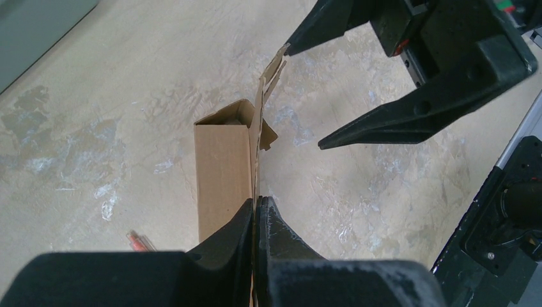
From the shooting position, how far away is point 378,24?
0.221m

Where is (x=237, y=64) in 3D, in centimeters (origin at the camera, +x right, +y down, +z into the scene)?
(-4.8, -11.6, 35.0)

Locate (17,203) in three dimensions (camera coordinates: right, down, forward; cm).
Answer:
(-28.4, 5.2, 29.9)

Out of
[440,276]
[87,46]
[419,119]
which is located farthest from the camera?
[440,276]

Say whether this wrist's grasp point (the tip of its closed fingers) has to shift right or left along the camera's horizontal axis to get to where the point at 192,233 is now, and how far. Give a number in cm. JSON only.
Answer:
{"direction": "left", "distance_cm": 9.0}

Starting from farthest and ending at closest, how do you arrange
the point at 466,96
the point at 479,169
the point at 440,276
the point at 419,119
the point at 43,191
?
the point at 479,169 > the point at 440,276 > the point at 43,191 > the point at 419,119 > the point at 466,96

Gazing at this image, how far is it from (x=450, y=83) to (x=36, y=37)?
381 mm

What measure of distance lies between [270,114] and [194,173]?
0.119 m

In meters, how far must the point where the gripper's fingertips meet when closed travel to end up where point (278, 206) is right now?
0.199

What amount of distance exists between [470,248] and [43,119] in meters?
0.557

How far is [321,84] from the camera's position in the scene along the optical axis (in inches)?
14.39

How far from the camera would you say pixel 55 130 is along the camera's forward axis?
1.022 feet

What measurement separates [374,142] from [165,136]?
24.1 centimetres

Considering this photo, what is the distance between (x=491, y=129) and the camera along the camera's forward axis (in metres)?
0.400

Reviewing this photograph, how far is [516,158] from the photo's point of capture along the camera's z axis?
394 millimetres

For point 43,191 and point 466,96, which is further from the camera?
point 43,191

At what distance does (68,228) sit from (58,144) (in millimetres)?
96

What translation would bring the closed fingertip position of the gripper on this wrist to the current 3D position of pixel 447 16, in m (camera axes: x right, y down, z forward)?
(0.103, -0.101, 0.002)

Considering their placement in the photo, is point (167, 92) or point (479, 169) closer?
point (167, 92)

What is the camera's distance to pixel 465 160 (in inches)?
15.32

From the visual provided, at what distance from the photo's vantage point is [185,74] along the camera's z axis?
0.340 meters

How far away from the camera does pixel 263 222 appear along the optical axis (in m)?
0.108

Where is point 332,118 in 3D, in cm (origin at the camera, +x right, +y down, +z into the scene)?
(7.6, -5.0, 36.4)

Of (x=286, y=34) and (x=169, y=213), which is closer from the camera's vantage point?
(x=169, y=213)

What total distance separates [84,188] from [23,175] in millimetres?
64

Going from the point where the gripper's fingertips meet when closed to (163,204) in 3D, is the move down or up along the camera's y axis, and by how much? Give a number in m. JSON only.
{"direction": "down", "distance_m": 0.033}

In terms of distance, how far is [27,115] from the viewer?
308mm
